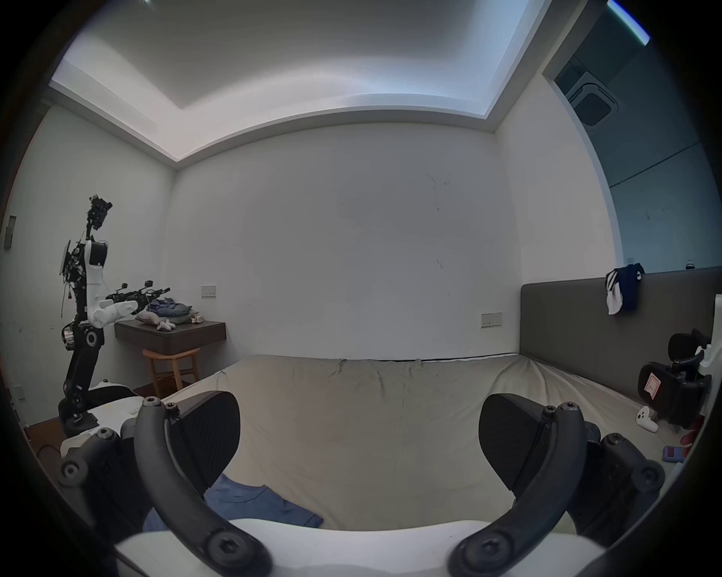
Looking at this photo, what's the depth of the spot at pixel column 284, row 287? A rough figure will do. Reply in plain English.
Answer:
I'd say 1.4 m.
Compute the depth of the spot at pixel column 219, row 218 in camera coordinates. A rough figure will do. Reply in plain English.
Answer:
It's 1.5 m away.
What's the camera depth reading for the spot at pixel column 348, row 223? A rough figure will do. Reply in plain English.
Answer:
It's about 1.4 m away.
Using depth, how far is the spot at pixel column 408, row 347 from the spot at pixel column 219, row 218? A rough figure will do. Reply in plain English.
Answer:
It's about 1.8 m.
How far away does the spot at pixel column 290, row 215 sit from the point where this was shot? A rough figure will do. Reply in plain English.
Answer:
Somewhere near 1.5 m.
